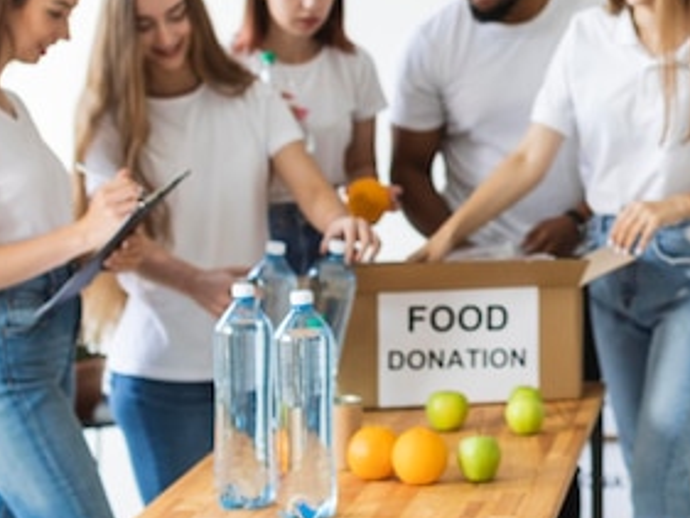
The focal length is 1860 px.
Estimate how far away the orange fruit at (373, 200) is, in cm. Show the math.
Opposite edges: (345, 199), (396, 199)
Real span ≈ 9.6 cm
Apparent span = 396 − 345 = 51 px
Depth = focal length × real span ÷ apparent span = 1860 × 9.6 ÷ 51 = 350.1 cm
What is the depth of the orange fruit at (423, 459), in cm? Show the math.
Opposite edges: (419, 426), (419, 486)
Real span ≈ 8.0 cm
Apparent span = 486 − 426 = 60 px
Depth = focal length × real span ÷ apparent span = 1860 × 8.0 ÷ 60 = 248.0 cm
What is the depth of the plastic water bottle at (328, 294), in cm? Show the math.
Opposite edges: (332, 240), (339, 362)
Real span ≈ 19.2 cm
Apparent span = √((339 − 332)² + (362 − 240)²) = 122 px
Depth = focal length × real span ÷ apparent span = 1860 × 19.2 ÷ 122 = 292.7 cm
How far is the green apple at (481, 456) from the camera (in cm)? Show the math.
Opposite edges: (477, 434), (477, 483)
Real span ≈ 6.7 cm
Apparent span = 483 − 434 = 49 px
Depth = focal length × real span ÷ apparent span = 1860 × 6.7 ÷ 49 = 254.3 cm
